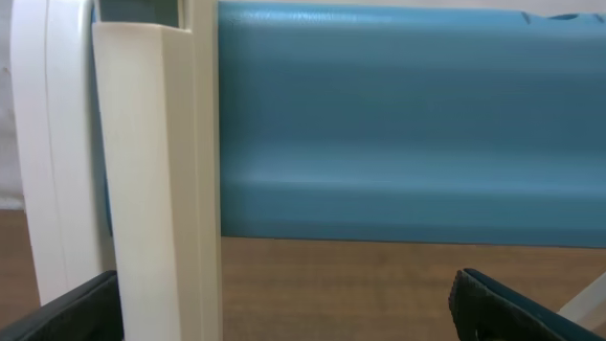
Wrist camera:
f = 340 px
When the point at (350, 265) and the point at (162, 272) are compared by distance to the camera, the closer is the point at (162, 272).
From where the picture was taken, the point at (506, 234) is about 11.8 centimeters away.
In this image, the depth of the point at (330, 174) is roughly 11.1 centimeters.
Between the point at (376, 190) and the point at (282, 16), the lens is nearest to the point at (282, 16).
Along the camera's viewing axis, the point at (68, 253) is 10.6 centimeters out.
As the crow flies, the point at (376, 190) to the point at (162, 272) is 6.8 centimeters.
